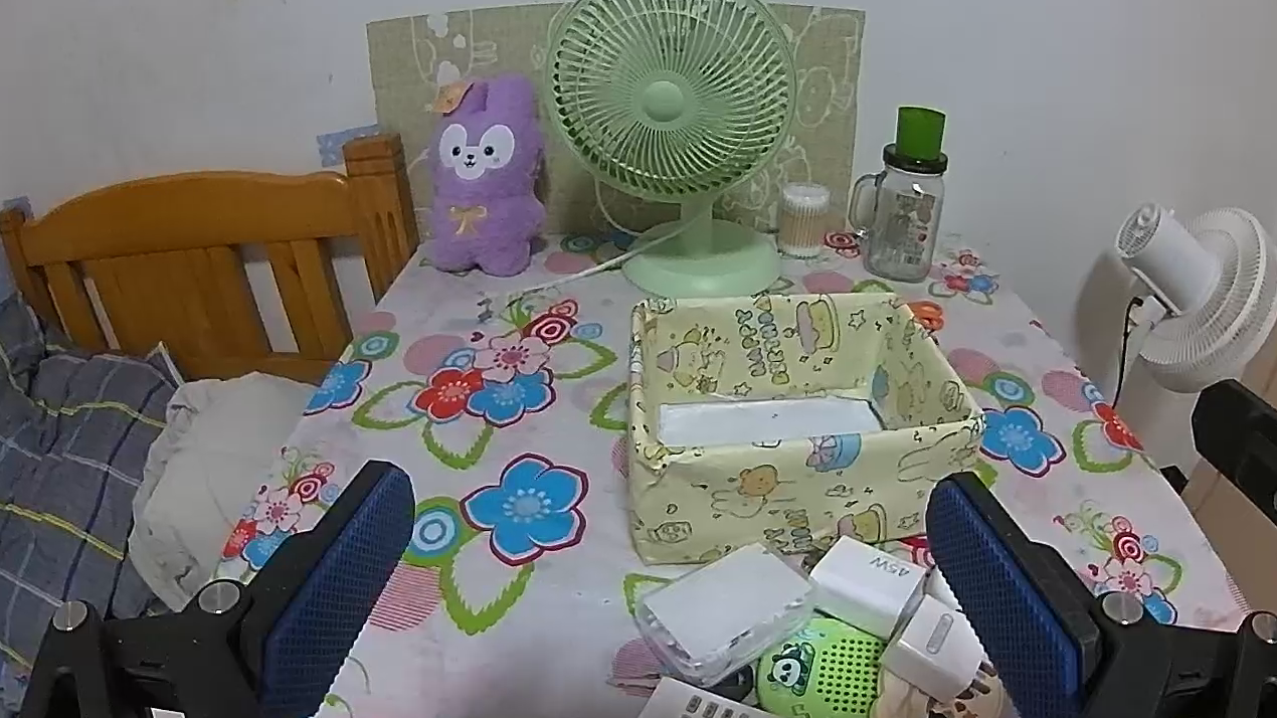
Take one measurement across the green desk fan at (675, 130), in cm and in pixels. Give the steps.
Actual span ~ 20.3 cm
Endpoints: (558, 130), (785, 130)
Apparent span = 785 - 558 = 227 px
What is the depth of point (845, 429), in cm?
44.3
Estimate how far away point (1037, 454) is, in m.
0.411
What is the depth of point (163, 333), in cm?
79.1
